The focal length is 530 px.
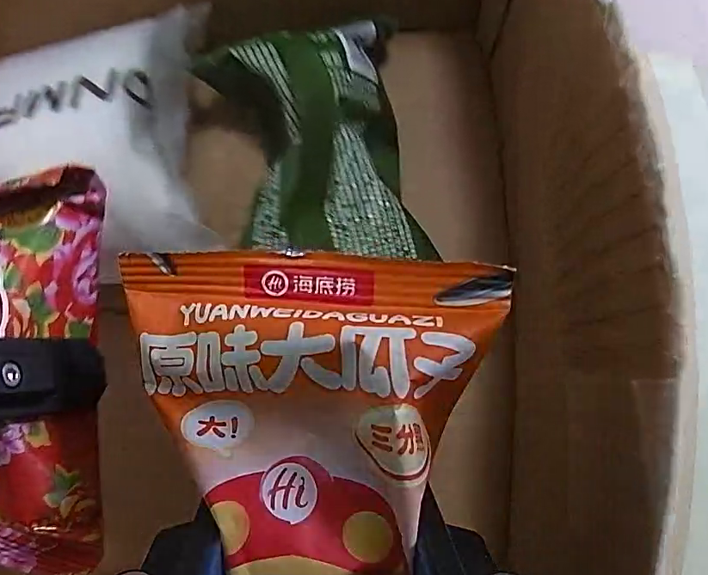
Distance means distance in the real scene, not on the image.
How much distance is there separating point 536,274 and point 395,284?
9.5cm

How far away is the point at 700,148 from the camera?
0.211 m

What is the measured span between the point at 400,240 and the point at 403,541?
0.108 meters

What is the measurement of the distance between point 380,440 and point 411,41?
0.188 meters

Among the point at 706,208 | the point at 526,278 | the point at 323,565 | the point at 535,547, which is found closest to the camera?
the point at 323,565

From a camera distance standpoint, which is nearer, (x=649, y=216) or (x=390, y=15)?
(x=649, y=216)

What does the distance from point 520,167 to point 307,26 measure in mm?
111

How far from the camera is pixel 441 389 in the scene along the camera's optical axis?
8.9 cm

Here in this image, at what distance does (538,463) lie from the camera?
158 millimetres

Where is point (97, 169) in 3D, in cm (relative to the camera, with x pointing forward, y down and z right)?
(16.3, -4.2, -8.6)

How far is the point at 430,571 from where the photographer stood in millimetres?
78

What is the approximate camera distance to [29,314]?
118 mm

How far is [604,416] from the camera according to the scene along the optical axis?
114 millimetres

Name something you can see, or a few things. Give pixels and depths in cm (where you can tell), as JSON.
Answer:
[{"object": "floral packet", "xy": [41, 481]}, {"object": "orange sunflower-seed packet", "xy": [322, 383], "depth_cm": 8.7}, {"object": "white pack", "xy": [81, 125], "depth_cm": 16.2}, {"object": "green packet", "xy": [329, 152], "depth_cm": 16.7}]

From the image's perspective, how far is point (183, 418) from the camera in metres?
0.087

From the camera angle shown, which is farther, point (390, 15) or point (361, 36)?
point (390, 15)

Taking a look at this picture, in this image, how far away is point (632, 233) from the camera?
10.0 centimetres

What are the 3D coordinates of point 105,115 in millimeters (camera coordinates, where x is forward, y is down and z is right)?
(162, -61, -84)
